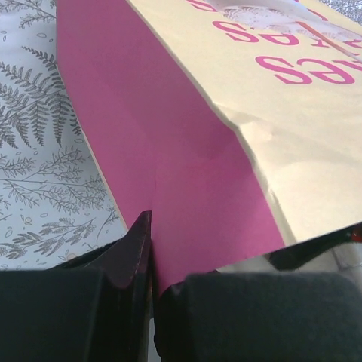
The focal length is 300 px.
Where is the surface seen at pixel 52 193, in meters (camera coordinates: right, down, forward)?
(-0.139, 0.013, 0.312)

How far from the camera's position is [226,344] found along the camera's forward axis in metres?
0.033

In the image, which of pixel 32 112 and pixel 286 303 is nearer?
pixel 286 303

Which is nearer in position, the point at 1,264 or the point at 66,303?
the point at 66,303

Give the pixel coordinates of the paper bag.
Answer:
(169, 151)

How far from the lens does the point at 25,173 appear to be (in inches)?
11.60

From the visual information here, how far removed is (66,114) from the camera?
0.305 meters

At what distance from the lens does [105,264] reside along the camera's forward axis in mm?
80

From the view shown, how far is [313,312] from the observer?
0.032m

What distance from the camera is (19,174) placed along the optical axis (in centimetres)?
29.1

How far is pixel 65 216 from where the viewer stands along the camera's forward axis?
1.060ft

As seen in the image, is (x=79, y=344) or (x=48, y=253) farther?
(x=48, y=253)

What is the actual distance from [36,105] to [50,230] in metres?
0.135

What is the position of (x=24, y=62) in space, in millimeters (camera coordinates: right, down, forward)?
(-153, -116, 277)

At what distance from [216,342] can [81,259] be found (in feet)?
1.098

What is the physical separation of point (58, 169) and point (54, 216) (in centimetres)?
5.2

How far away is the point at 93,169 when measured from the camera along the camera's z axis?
33.0 cm

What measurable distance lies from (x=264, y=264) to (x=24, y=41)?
291 mm
